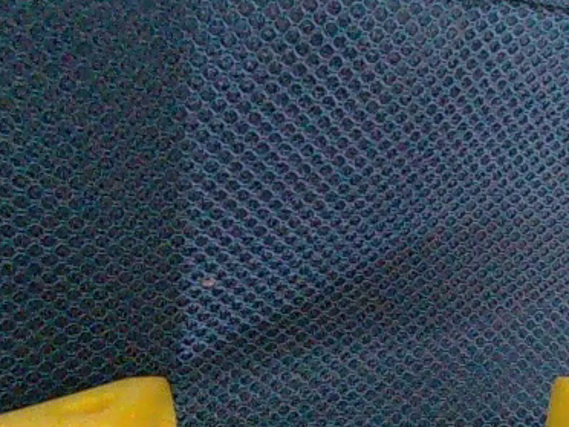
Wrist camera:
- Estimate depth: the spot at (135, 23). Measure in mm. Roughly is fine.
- about 95 mm
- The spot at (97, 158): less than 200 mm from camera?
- yes
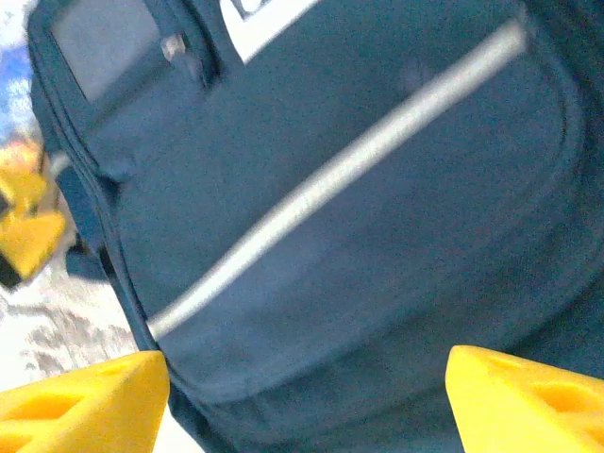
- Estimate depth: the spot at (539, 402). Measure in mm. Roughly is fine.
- about 64 mm
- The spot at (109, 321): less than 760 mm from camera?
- yes
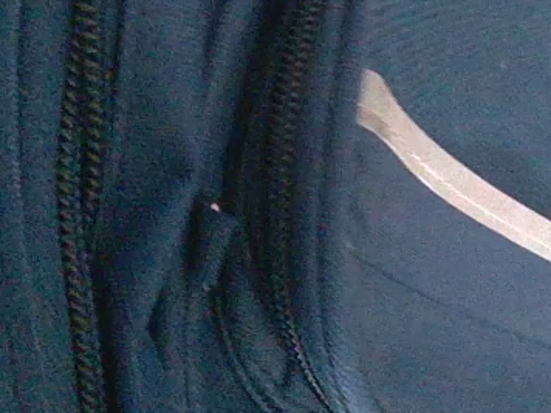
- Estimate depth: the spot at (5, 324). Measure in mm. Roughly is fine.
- about 77 mm
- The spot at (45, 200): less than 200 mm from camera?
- yes
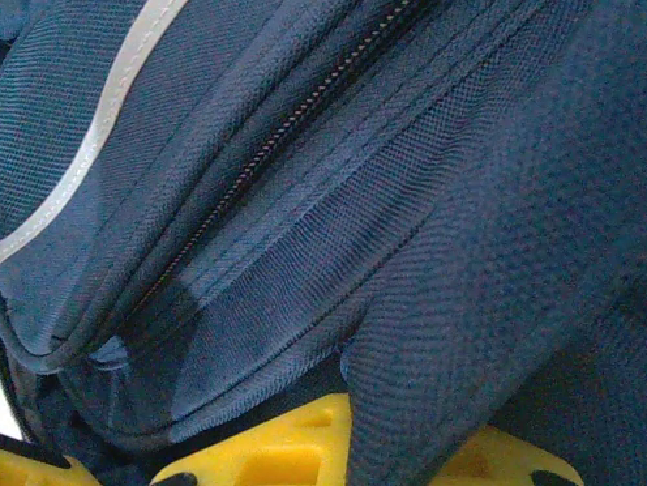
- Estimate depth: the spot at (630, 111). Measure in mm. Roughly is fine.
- about 51 mm
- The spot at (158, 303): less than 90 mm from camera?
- no
